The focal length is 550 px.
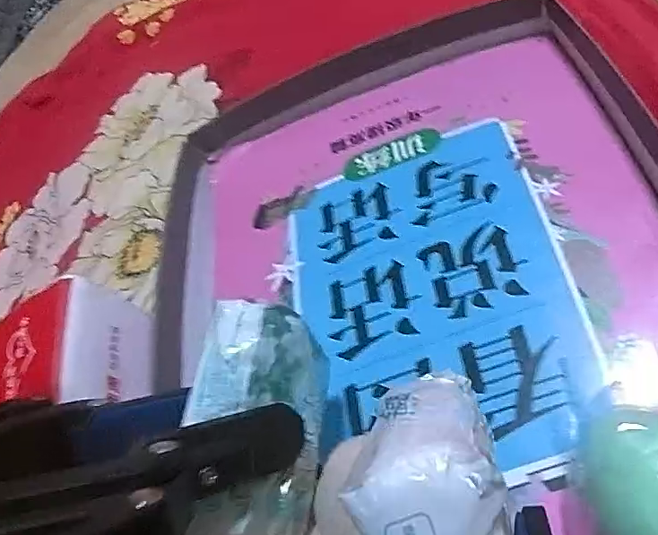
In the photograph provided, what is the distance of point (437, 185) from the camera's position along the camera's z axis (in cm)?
25.2

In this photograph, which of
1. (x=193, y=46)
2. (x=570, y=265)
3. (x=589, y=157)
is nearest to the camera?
(x=570, y=265)

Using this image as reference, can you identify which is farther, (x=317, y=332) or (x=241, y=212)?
(x=241, y=212)

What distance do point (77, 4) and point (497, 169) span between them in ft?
3.709

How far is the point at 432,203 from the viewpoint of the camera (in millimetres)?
247

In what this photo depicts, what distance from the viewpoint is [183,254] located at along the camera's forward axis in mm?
290

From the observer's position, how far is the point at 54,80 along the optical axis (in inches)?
24.66

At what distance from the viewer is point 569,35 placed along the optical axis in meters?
0.250

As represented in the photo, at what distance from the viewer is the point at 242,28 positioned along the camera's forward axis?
45.8 centimetres

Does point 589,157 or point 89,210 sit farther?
point 89,210

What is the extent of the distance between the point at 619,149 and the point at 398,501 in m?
0.199

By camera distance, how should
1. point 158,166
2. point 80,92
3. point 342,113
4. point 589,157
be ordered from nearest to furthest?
point 589,157, point 342,113, point 158,166, point 80,92

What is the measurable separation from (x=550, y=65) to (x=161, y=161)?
0.897ft

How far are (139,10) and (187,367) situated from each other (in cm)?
51.5

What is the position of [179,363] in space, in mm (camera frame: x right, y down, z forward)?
(-72, 42, 251)

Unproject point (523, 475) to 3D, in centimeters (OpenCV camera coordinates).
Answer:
(6.4, 6.9, 16.5)

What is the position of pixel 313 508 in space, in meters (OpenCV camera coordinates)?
(-0.007, 0.073, 0.158)

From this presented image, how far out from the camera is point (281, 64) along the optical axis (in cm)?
39.5

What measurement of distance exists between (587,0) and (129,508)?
35.4cm

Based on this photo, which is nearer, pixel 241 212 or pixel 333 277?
pixel 333 277

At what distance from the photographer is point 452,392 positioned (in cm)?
12.1

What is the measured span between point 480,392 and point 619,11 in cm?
25.1

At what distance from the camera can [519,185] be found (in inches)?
9.05
